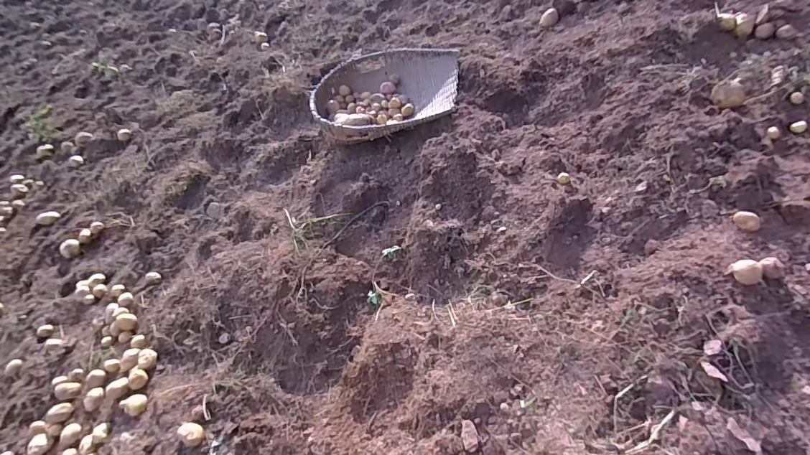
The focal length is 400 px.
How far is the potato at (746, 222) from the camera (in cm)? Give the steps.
Edge pixels: (732, 220), (761, 220)
Physical span ≈ 6.4 cm
Apparent span = 761 - 732 = 29 px
Depth = focal length · physical span / apparent span = 400 · 6.4 / 29 = 88.3 cm
